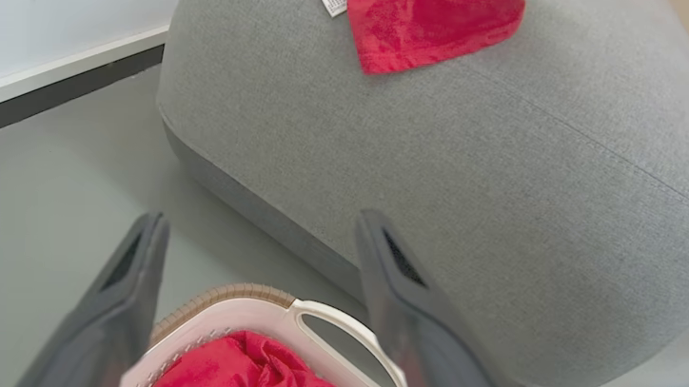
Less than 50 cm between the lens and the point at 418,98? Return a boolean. True
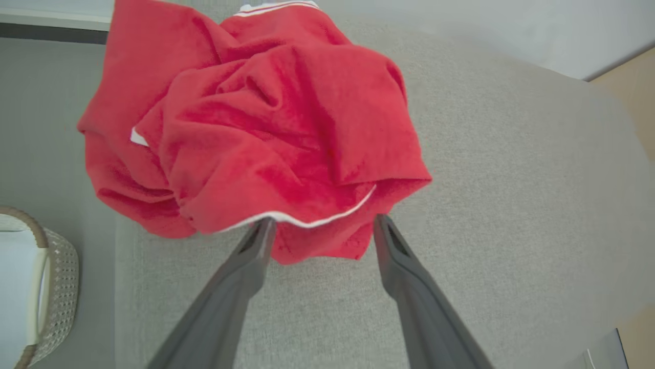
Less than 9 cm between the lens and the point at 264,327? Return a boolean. False
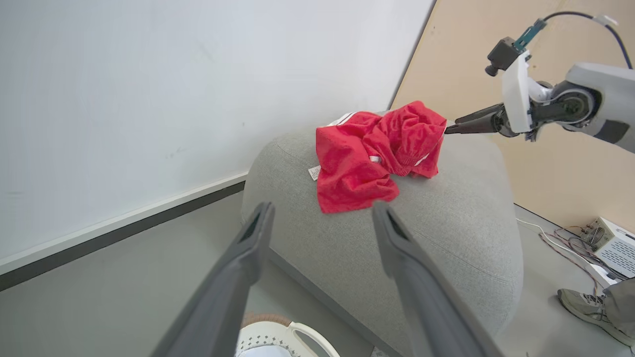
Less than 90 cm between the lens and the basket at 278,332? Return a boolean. True
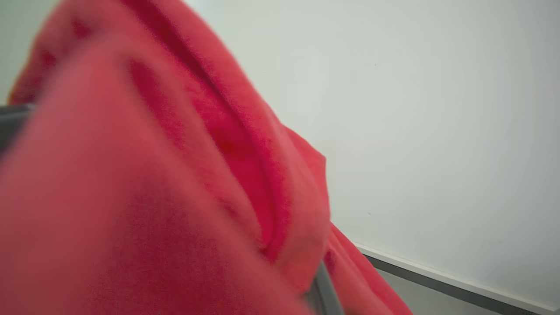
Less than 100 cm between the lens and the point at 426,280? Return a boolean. True
